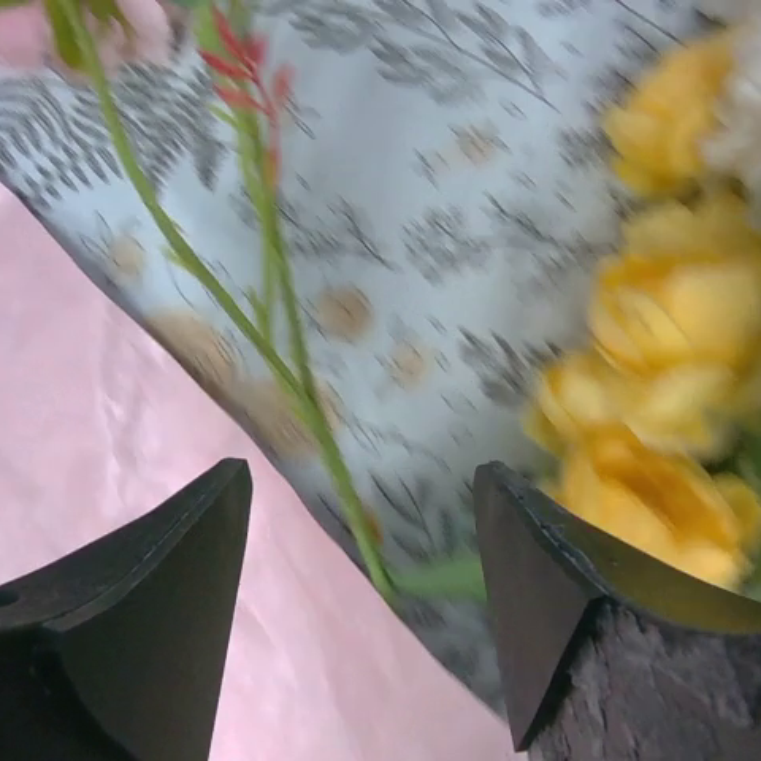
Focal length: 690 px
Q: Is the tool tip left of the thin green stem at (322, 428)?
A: No
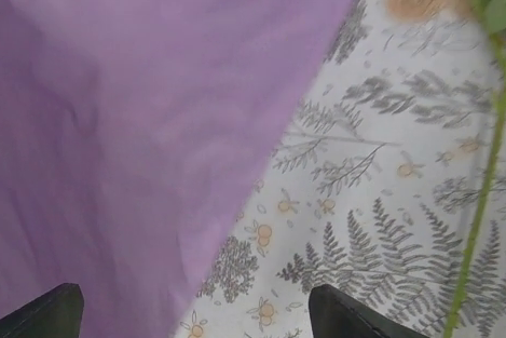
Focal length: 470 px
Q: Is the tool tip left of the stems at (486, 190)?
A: Yes
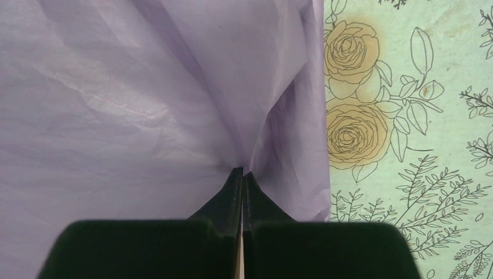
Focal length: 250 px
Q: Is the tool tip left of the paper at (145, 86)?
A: No
